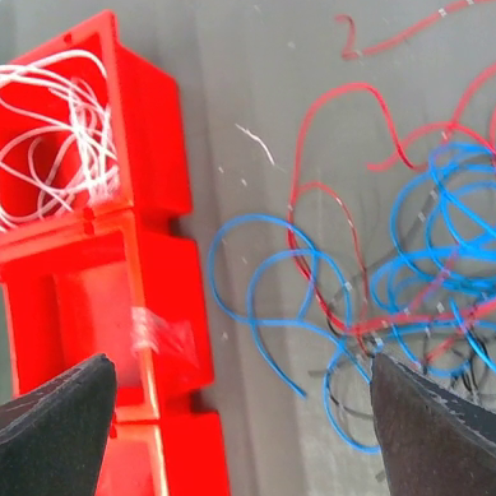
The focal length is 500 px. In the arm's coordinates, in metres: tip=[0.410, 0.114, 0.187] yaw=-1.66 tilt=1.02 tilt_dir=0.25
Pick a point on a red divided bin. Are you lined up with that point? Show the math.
Red divided bin: at (140, 93)
Spot straight below the gripper: (377, 347)
Offset right in the picture: about -0.137 m
Offset up in the picture: about 0.160 m
Picture right, in the arm's axes = (cos(yaw), sin(yaw)) = (cos(-1.66), sin(-1.66)) = (-0.089, -0.996)
Picture up, in the arm's axes = (-sin(yaw), cos(yaw)) = (0.996, -0.089)
Move = offset right * picture right + offset up * picture up = -0.137 * (-0.089, -0.996) + 0.160 * (0.996, -0.089) = (0.172, 0.122) m
New position = tip + move = (0.410, 0.114) + (0.172, 0.122) = (0.582, 0.236) m
Length of the move = sqrt(0.172^2 + 0.122^2) = 0.211 m
Lined up (within 0.02 m)? 0.211 >= 0.02, so no
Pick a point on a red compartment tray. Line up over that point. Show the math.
Red compartment tray: at (109, 284)
Spot straight below the gripper: (377, 347)
Offset right in the picture: about -0.209 m
Offset up in the picture: about 0.044 m
Picture right, in the arm's axes = (cos(yaw), sin(yaw)) = (cos(-1.66), sin(-1.66)) = (-0.089, -0.996)
Picture up, in the arm's axes = (-sin(yaw), cos(yaw)) = (0.996, -0.089)
Move = offset right * picture right + offset up * picture up = -0.209 * (-0.089, -0.996) + 0.044 * (0.996, -0.089) = (0.062, 0.204) m
New position = tip + move = (0.410, 0.114) + (0.062, 0.204) = (0.472, 0.318) m
Length of the move = sqrt(0.062^2 + 0.204^2) = 0.213 m
Lined up before the move (within 0.02 m)? 0.213 >= 0.02, so no
